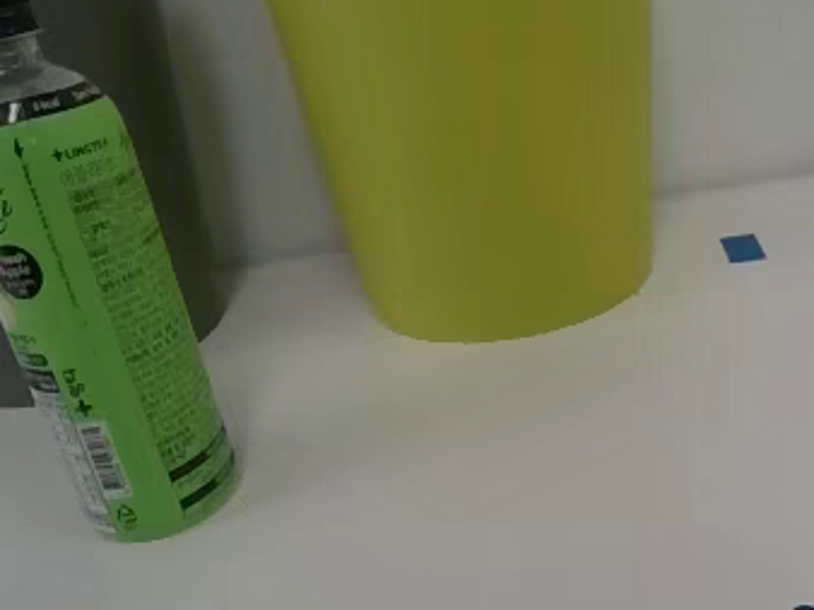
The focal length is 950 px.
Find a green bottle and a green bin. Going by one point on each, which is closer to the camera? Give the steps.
Green bottle: pixel (75, 283), depth ≈ 31.6 cm
Green bin: pixel (466, 59), depth ≈ 40.1 cm
Comparison: 31.6 < 40.1
Closer to the camera: green bottle
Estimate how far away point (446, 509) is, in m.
0.349
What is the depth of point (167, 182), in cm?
50.2
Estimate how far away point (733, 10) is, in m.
0.554
